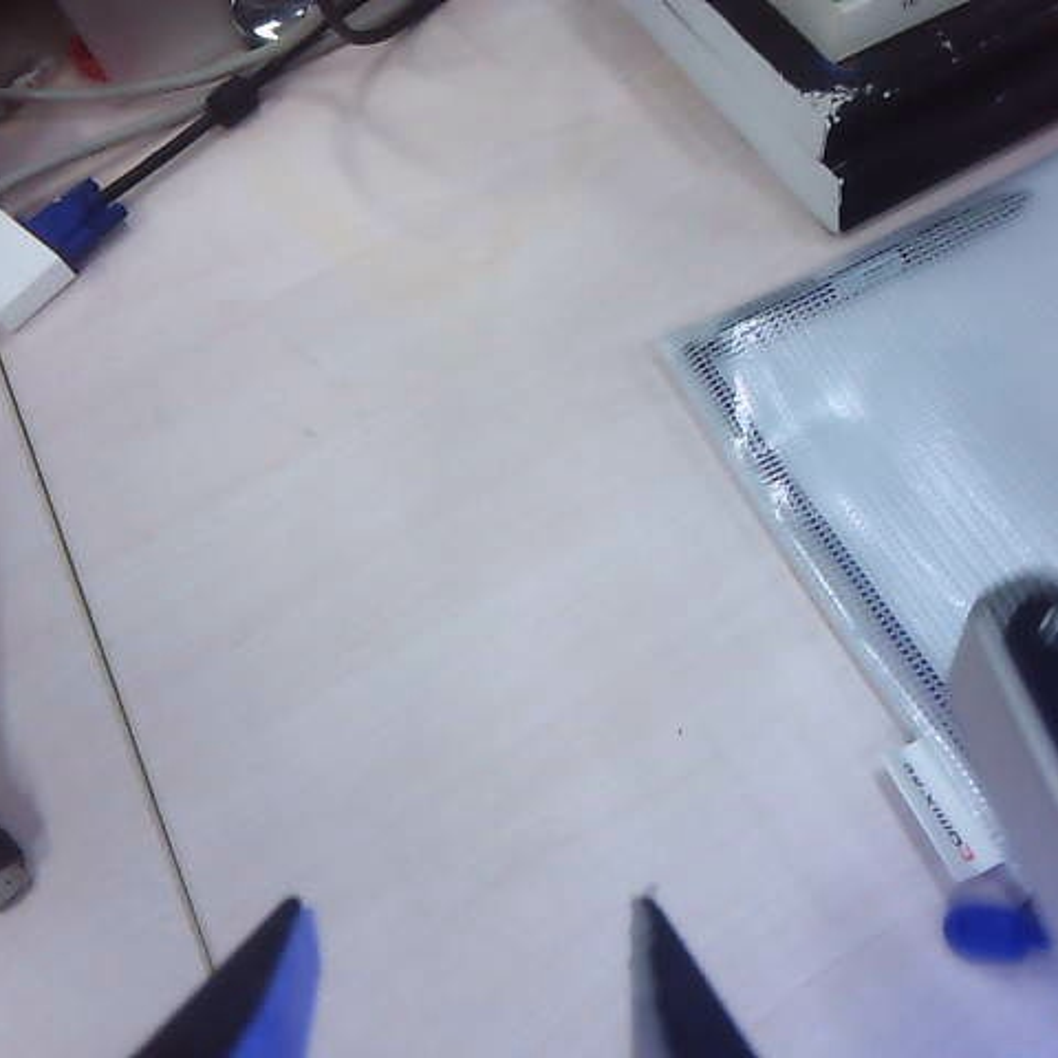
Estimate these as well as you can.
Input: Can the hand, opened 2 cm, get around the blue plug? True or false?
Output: false
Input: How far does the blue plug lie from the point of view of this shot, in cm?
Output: 44.4 cm
